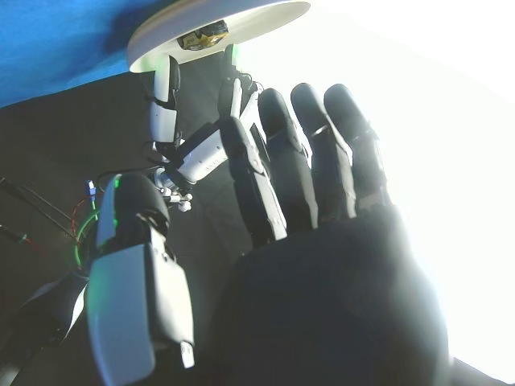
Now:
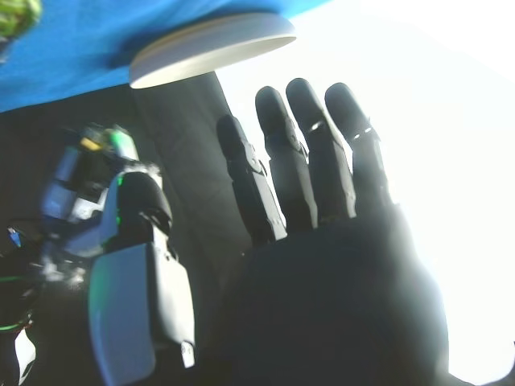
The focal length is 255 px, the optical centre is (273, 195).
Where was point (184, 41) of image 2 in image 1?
[181, 12]
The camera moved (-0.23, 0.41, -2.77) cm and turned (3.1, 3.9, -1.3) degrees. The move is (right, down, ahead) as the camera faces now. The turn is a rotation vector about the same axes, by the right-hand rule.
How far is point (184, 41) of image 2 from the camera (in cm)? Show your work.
Same point in image 1: (181, 12)
Lens distortion: too large to triangulate
Estimated depth ≈ 21.6 cm
